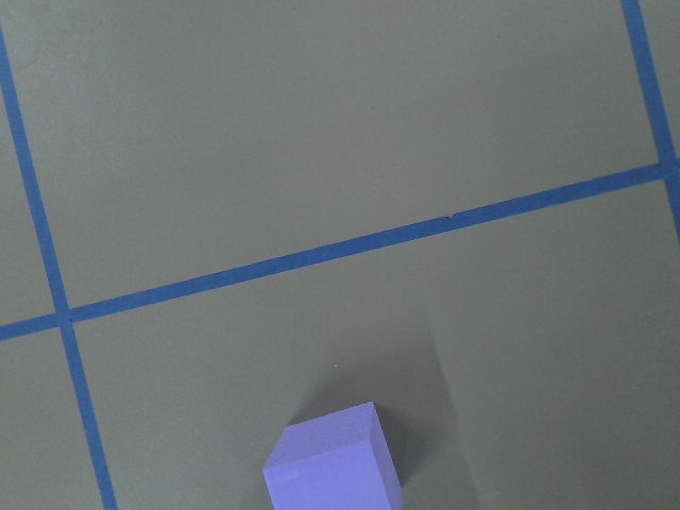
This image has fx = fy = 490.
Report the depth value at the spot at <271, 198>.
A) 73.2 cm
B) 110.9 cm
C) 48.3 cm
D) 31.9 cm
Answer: D
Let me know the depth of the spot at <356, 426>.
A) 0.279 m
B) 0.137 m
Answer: A
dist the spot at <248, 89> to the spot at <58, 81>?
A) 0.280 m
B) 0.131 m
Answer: B
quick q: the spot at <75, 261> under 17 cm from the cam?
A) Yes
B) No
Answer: B
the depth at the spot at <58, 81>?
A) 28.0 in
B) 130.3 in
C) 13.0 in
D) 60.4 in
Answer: C
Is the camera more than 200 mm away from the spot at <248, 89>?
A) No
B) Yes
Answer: B
